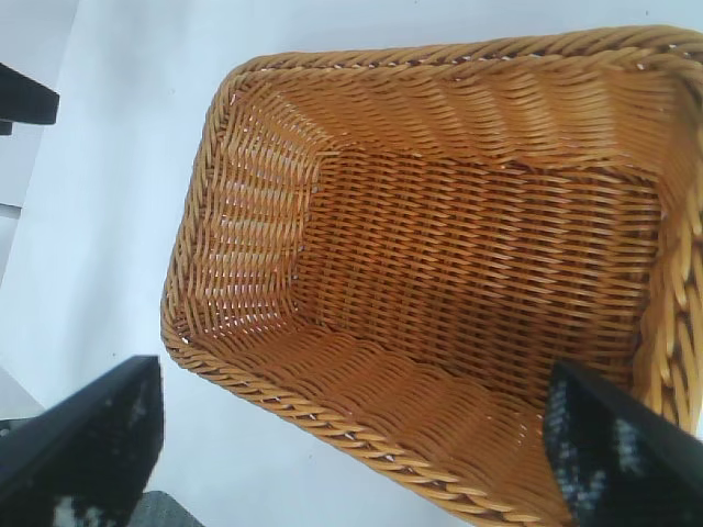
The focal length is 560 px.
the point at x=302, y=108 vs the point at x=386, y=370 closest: point at x=386, y=370
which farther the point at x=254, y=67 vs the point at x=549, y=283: point at x=254, y=67
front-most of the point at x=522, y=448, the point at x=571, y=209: point at x=522, y=448
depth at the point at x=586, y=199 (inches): 11.1
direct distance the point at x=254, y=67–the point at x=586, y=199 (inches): 7.9
